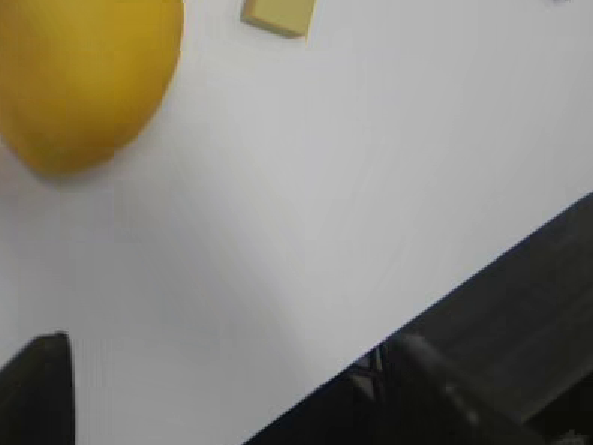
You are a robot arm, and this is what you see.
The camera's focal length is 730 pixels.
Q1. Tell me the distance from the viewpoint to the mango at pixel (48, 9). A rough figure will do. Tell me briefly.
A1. Estimated at 0.17 metres.

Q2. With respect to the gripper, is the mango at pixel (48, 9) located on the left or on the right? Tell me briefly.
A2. Left!

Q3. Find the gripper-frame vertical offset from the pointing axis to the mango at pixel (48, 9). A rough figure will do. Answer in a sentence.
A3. That's 0.05 metres up, gripper frame.

